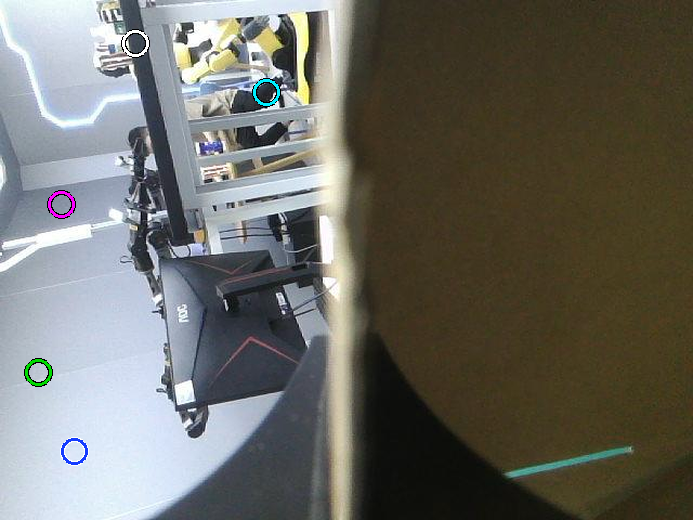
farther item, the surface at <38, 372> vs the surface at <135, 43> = The surface at <38, 372>.
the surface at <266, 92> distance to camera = 3.7 m.
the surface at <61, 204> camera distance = 4.0 m.
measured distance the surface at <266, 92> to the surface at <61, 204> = 1.8 m.
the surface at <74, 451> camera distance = 2.2 m.
